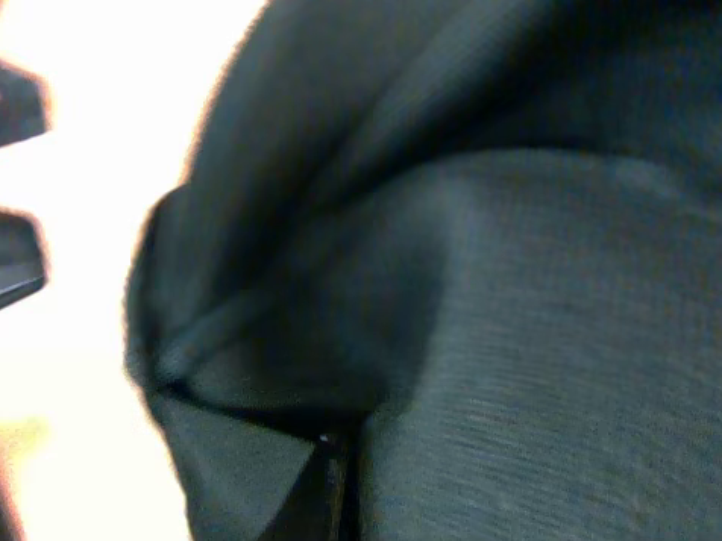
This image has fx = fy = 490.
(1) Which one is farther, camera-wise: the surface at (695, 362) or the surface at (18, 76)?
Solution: The surface at (18, 76), I'd say.
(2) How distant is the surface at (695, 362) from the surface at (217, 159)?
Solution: About 100 millimeters apart.
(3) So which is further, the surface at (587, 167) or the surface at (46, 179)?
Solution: Probably the surface at (46, 179).
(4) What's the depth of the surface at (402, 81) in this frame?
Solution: Roughly 111 millimeters.
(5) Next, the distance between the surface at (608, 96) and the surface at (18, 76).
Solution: I get 147 millimeters.
